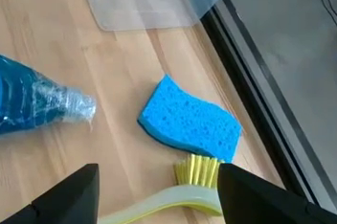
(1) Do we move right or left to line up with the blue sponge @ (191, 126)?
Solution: right
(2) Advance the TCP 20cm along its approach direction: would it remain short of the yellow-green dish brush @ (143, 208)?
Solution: No
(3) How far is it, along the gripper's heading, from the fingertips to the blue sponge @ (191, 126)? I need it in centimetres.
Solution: 20.1
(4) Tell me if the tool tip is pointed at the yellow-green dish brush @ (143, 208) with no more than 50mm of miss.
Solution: No
